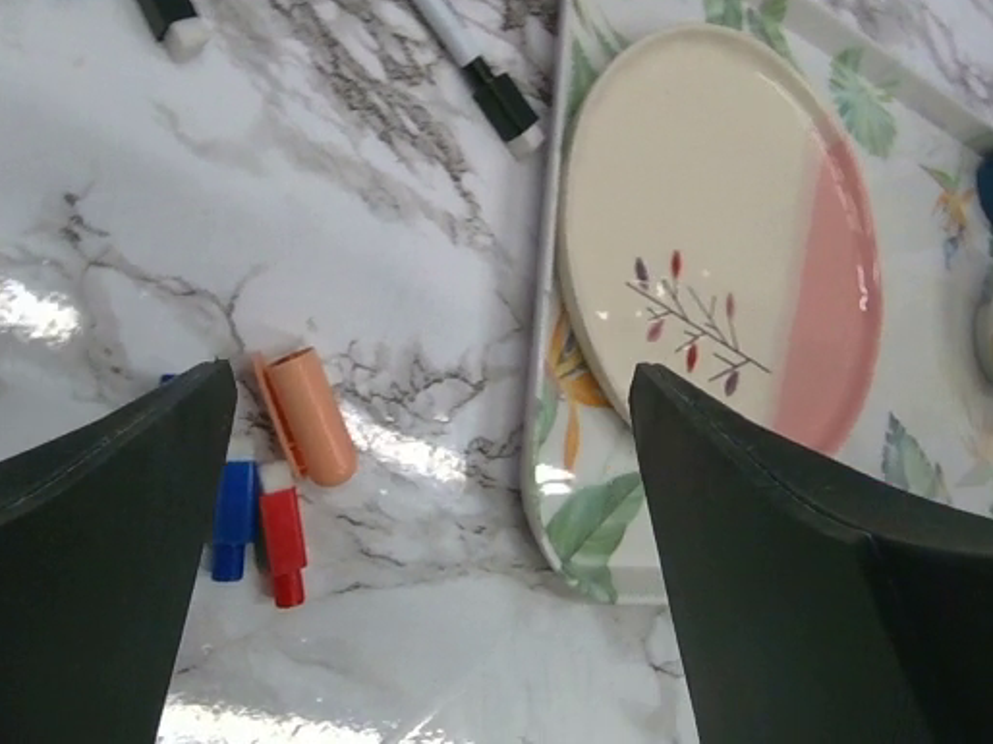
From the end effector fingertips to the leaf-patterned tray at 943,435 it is 0.411 metres.
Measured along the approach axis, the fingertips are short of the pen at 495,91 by 0.158 metres.
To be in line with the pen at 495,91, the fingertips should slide 0.018 metres to the right.
